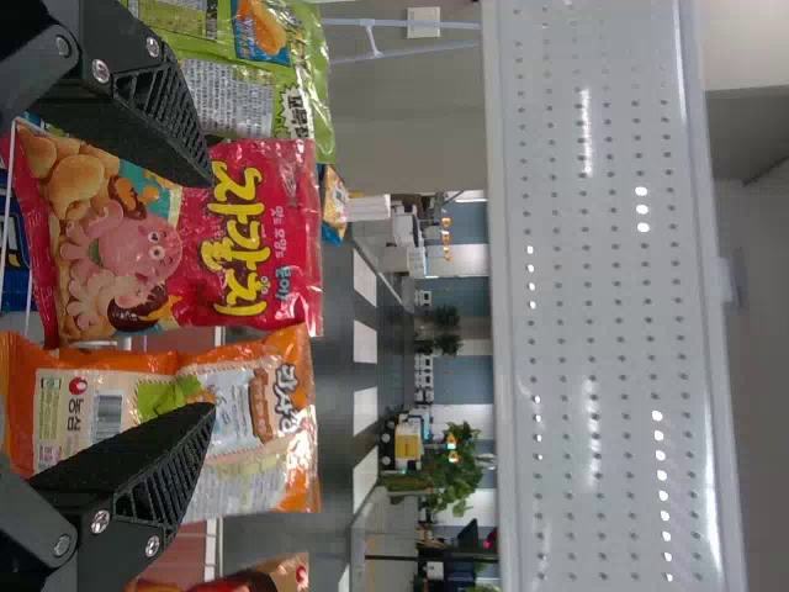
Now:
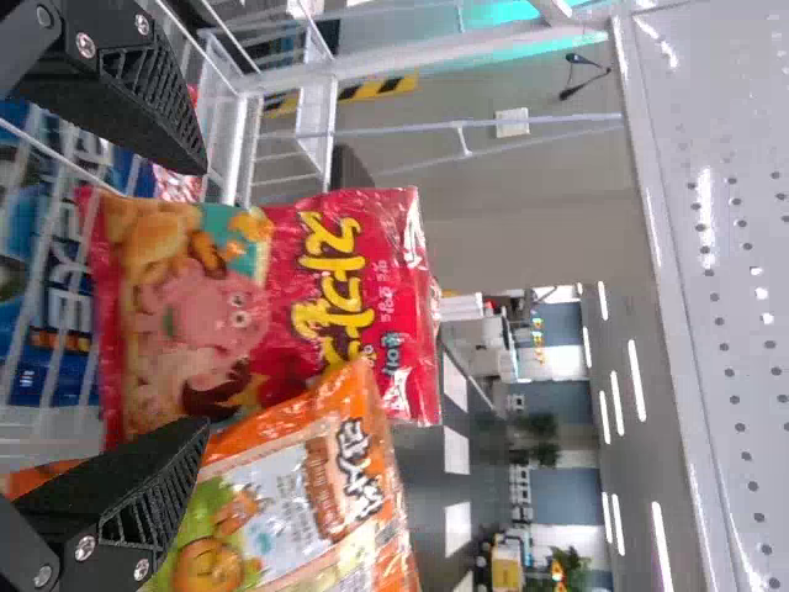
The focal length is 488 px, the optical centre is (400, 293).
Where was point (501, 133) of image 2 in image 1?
[412, 34]
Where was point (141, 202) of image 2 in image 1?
[60, 143]
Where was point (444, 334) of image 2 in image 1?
[355, 233]
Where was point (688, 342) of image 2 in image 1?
[505, 265]
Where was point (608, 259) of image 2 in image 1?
hidden
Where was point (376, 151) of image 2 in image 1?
hidden
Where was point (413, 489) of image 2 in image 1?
[325, 377]
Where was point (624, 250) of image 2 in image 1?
hidden
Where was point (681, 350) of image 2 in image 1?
[500, 271]
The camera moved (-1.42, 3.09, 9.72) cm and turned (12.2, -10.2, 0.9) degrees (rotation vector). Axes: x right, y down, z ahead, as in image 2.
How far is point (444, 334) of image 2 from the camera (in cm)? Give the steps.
In image 1: (355, 233)
Lens distortion: small
With the camera's turn undone = (355, 233) rotated by (-12.2, 10.2, -0.9) degrees = (442, 338)
Parallax in y = 338 − 334 = 4 px, too small to triangulate
Depth ≈ 633.1 cm
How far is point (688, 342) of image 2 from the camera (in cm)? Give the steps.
In image 1: (505, 265)
Lens distortion: small
With the camera's turn undone = (505, 265) rotated by (-12.2, 10.2, -0.9) degrees = (603, 369)
Parallax in x = 603 − 688 = -85 px
Pixels from centre = 603 − 400 = 203 px
Depth = (focal length × move right − pixels from centre × move ahead) ÷ parallax = (488 × (-1.42) − 203 × 9.72) ÷ (-85) = (-692.96 − 1973.16) ÷ (-85) = -2666.12 ÷ (-85) = 31.4 cm
